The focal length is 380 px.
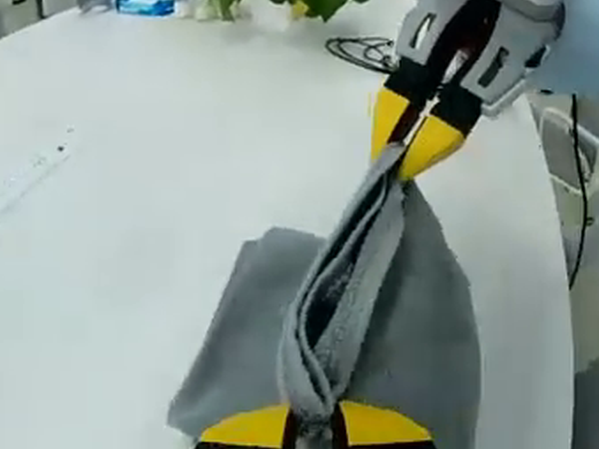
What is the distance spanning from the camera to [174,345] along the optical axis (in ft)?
0.79

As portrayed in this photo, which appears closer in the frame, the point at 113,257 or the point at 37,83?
the point at 113,257

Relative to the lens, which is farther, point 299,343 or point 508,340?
point 508,340

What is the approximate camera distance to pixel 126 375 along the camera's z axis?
0.720ft

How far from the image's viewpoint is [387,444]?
0.252ft

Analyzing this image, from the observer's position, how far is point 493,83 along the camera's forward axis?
172mm

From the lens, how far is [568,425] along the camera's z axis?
0.737 ft

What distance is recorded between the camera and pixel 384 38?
827 mm

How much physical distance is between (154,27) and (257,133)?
0.47 metres

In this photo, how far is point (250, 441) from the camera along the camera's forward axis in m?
0.09

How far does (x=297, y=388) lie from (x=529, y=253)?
1.193 feet

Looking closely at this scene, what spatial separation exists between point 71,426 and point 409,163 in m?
0.27

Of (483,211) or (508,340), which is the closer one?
(508,340)

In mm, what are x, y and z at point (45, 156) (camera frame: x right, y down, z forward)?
(-295, -80, 355)

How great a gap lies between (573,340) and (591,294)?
0.06 metres

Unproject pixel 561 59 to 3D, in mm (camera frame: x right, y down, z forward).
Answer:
(180, -119, 197)

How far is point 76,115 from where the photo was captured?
0.42 metres

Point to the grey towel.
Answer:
(352, 319)

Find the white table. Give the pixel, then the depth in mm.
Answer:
[43,283], 252 mm
